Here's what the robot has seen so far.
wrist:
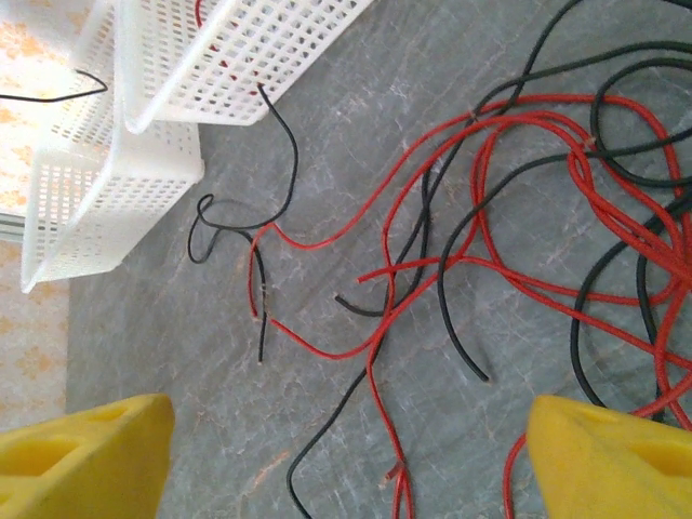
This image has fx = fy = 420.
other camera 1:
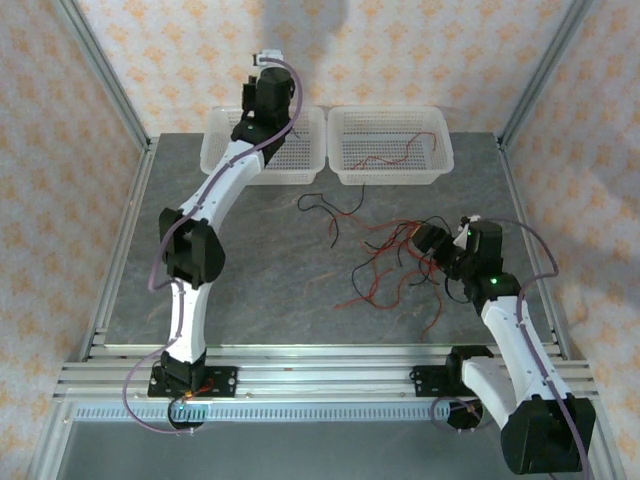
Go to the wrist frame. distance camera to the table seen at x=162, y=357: 18.7 inches
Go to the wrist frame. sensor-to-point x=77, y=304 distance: 28.7 inches
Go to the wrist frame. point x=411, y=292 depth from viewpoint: 10.1 inches
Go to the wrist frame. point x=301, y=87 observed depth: 14.3 inches
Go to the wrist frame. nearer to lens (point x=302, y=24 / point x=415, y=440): Point x=415, y=440
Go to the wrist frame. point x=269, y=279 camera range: 14.1 inches
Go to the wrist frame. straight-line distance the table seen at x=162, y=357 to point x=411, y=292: 13.6 inches
